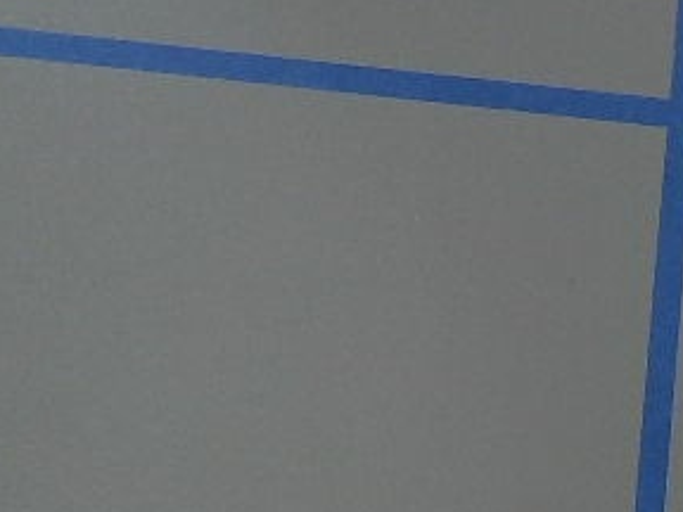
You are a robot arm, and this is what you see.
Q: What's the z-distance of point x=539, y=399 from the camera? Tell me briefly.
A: Approximately 35.8 cm.
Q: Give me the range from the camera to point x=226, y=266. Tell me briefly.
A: 36.6 cm, roughly.
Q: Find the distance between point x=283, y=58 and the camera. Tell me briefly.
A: That's 37.7 cm.
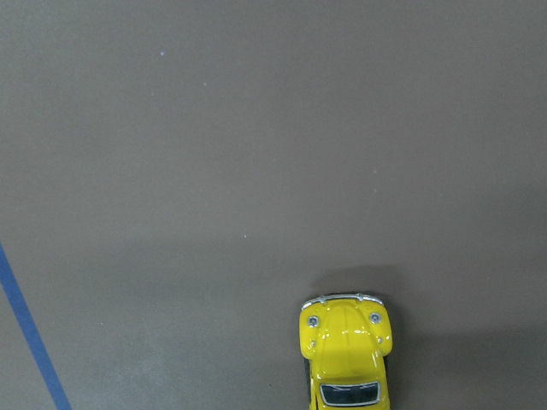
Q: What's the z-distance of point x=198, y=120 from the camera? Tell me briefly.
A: Approximately 18.9 cm.
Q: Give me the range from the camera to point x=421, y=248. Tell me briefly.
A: 20.7 cm, roughly.
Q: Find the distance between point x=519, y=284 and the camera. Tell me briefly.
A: That's 21.2 cm.
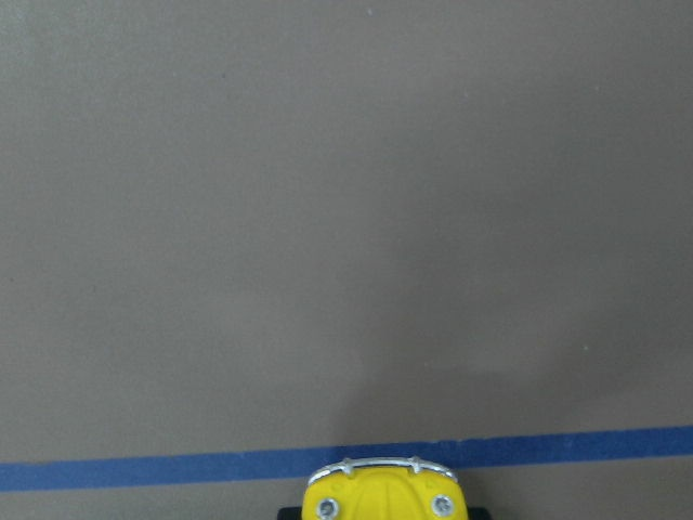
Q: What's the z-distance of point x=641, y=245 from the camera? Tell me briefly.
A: Approximately 16.4 cm.
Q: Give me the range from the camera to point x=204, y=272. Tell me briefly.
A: 16.7 cm, roughly.
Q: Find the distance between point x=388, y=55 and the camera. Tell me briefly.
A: That's 16.1 cm.
